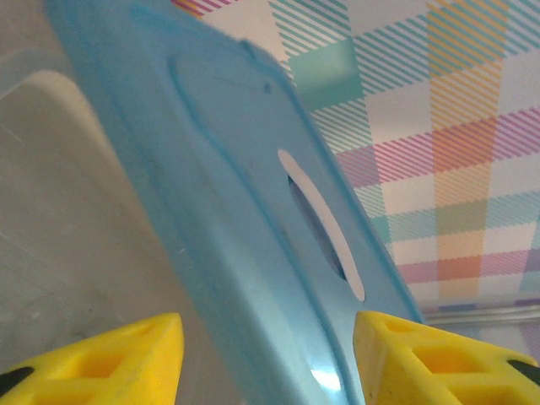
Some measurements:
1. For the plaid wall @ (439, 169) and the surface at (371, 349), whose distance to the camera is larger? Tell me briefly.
The plaid wall @ (439, 169) is the more distant one.
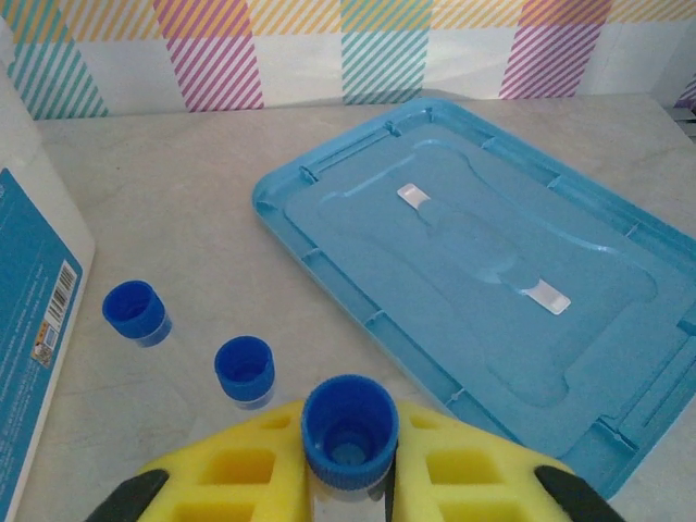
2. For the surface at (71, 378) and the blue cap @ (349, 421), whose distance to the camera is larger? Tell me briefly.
The surface at (71, 378) is the more distant one.
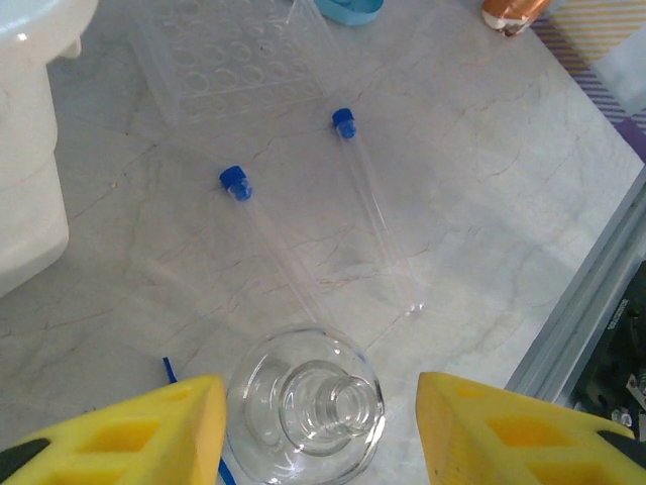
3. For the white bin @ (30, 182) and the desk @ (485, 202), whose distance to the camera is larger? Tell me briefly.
The desk is the more distant one.
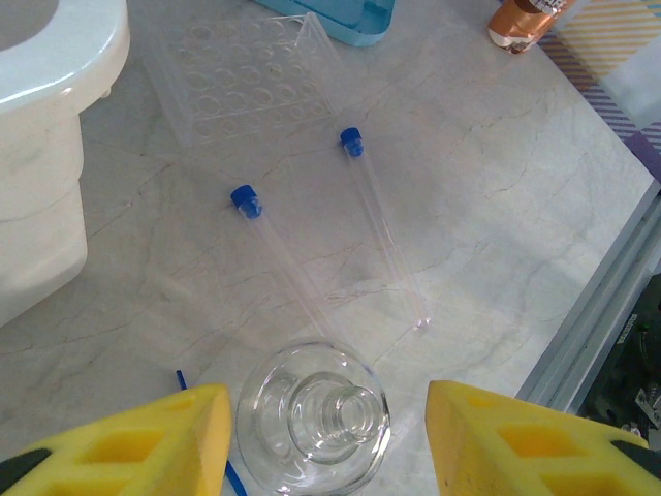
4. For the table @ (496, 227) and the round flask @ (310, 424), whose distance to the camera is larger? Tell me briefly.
The table is the more distant one.
